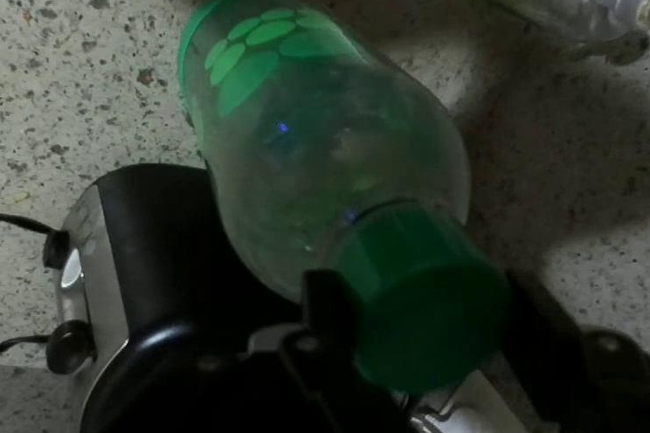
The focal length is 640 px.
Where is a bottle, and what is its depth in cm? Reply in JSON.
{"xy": [327, 135], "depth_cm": 18.0}
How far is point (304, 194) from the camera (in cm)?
17.7
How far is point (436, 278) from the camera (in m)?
0.144
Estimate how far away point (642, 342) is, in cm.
43.3
